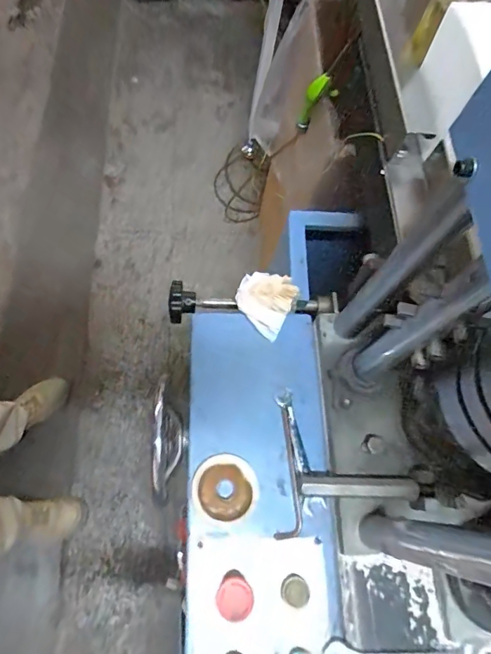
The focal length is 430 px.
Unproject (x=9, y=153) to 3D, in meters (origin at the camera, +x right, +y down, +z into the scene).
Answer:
(-0.837, -0.616, 1.466)

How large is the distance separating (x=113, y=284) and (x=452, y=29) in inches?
48.36

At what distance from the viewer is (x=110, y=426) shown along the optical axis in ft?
4.02

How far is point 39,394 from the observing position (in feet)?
4.08

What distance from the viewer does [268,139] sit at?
1029 millimetres

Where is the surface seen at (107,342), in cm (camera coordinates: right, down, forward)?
(-44.2, 5.0, 135.6)

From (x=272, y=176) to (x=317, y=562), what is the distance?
88.9cm

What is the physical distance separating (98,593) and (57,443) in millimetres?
398

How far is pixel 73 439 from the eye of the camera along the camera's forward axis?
1.21 meters

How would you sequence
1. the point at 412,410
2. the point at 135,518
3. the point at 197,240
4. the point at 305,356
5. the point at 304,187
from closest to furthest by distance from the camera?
the point at 412,410 < the point at 305,356 < the point at 304,187 < the point at 135,518 < the point at 197,240

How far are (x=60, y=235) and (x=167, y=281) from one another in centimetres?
40.5

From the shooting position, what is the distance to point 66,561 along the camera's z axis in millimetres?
1108

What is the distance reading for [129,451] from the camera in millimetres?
1205

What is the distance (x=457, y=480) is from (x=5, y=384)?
1.20 m

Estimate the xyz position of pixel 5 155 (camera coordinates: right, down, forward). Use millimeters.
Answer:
(-846, -606, 1461)

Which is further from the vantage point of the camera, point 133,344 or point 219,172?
point 219,172

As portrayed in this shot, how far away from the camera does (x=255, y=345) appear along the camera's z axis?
56.3 centimetres

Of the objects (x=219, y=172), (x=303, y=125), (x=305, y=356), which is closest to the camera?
(x=305, y=356)

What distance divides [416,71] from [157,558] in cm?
114.5

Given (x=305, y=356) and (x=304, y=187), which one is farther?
(x=304, y=187)

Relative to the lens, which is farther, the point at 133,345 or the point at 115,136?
the point at 115,136

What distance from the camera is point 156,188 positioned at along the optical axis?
1523 mm

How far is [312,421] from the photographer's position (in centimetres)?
54.2
